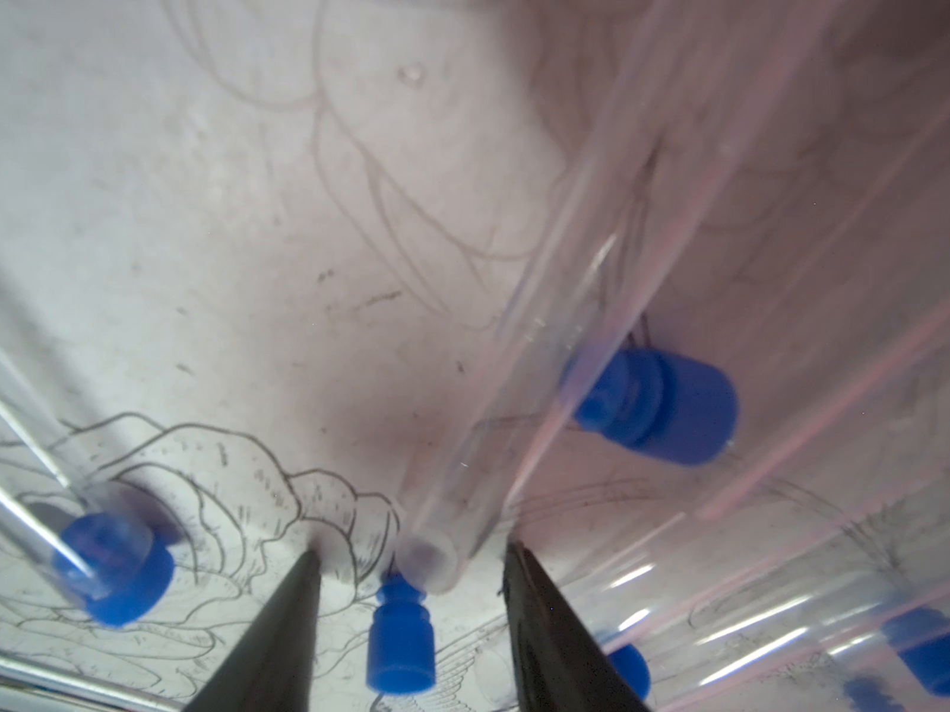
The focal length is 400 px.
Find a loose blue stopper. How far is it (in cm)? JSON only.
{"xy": [398, 642], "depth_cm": 8.7}
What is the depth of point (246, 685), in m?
0.060
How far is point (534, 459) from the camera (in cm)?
7.9
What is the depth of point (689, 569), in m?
0.104
